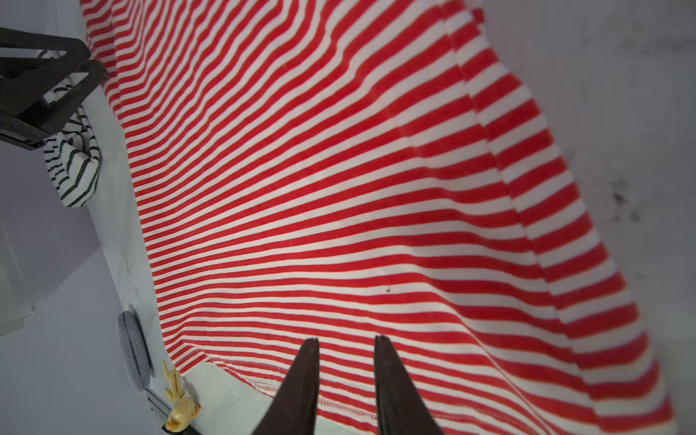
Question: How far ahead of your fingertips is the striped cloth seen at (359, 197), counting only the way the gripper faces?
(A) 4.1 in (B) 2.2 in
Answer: B

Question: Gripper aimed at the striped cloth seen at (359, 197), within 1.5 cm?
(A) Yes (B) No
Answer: B

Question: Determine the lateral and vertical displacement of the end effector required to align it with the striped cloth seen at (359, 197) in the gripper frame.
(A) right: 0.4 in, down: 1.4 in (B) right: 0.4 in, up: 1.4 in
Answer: B

